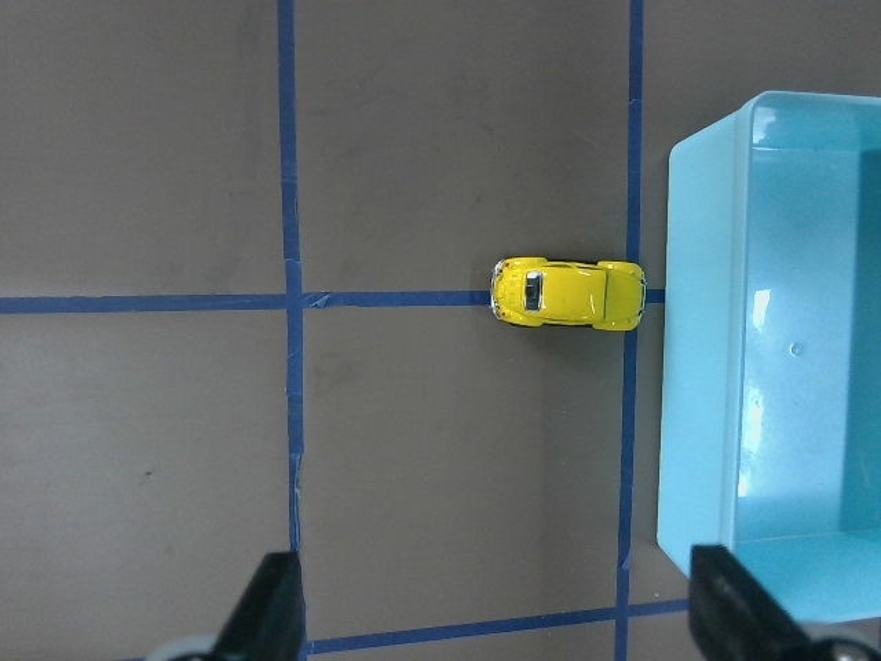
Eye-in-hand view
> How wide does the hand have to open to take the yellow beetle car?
4.0 cm
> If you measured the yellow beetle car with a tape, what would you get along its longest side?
10.5 cm
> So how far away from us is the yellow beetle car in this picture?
41.1 cm
